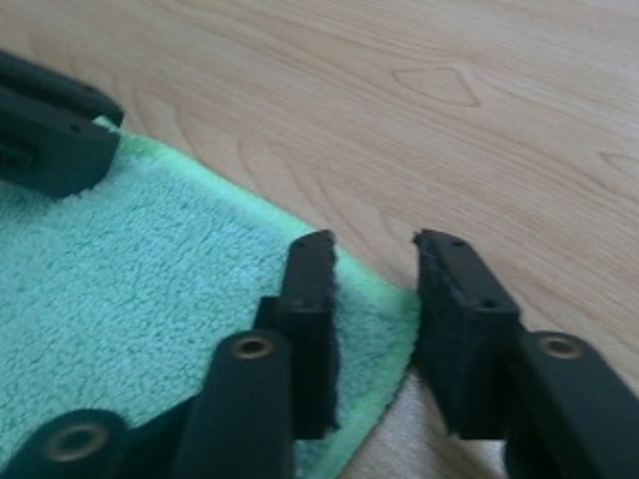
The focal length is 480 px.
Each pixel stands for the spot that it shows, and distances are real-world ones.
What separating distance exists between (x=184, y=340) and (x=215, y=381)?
36 mm

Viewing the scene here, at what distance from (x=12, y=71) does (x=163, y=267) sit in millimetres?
76

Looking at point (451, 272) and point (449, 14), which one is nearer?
point (451, 272)

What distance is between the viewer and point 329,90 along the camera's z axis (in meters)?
0.158

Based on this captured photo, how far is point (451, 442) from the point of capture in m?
0.095

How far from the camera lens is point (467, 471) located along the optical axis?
0.091 m

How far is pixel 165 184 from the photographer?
12.6 centimetres

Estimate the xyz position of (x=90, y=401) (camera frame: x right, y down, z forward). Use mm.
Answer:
(-43, 31, 91)

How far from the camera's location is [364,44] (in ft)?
0.553

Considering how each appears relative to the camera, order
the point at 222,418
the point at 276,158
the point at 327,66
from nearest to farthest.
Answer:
the point at 222,418, the point at 276,158, the point at 327,66

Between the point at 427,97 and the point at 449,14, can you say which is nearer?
the point at 427,97

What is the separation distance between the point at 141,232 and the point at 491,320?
8.2 centimetres

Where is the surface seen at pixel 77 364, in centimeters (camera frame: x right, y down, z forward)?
(-4.8, 2.5, 9.5)

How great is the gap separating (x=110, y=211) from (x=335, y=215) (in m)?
0.058

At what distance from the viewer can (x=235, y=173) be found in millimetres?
144

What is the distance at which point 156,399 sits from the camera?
3.51 inches

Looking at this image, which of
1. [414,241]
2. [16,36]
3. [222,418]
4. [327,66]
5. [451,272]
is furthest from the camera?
[16,36]

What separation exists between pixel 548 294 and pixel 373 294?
0.146 feet

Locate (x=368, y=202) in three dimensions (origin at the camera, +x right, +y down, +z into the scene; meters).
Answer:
(0.014, -0.010, 0.131)

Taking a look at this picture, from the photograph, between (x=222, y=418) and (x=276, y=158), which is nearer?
(x=222, y=418)

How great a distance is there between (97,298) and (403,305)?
0.213ft

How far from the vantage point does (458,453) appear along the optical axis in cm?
9.3

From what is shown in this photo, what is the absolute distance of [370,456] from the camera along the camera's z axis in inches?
3.69
